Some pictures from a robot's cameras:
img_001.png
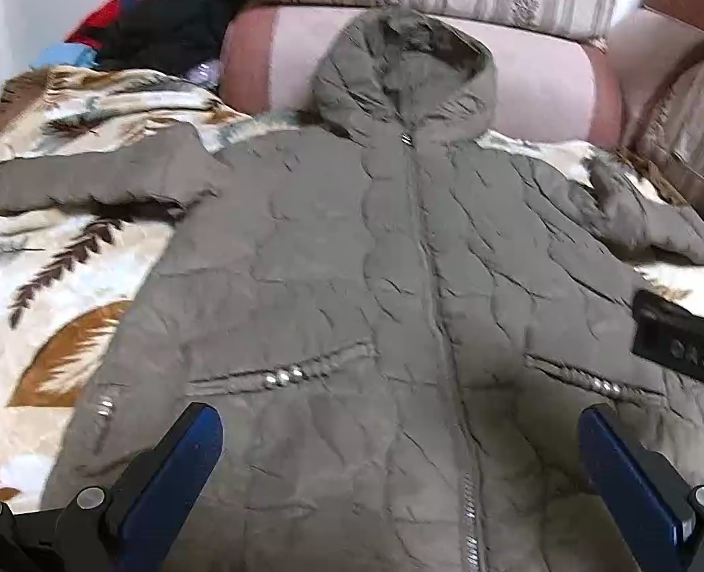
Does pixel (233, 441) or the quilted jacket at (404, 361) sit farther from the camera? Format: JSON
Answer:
{"value": "quilted jacket at (404, 361)"}
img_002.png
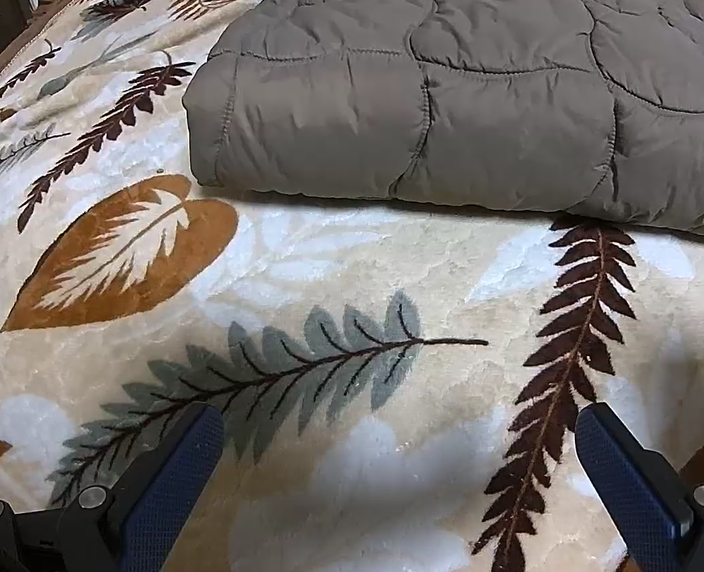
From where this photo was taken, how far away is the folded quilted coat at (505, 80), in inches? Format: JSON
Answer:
{"value_in": 6.8}
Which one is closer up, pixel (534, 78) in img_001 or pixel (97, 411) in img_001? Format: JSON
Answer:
{"value": "pixel (97, 411) in img_001"}
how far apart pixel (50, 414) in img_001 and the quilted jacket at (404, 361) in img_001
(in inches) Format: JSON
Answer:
{"value_in": 11.1}
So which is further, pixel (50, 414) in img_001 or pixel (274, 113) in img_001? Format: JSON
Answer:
{"value": "pixel (274, 113) in img_001"}
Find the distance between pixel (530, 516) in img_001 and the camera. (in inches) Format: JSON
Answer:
{"value_in": 8.4}
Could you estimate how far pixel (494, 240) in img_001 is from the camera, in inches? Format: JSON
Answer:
{"value_in": 16.9}
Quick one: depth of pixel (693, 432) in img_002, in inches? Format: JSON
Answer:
{"value_in": 6.1}
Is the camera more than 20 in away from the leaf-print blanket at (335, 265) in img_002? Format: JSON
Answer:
{"value": false}
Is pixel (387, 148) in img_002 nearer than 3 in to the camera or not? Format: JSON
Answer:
{"value": false}
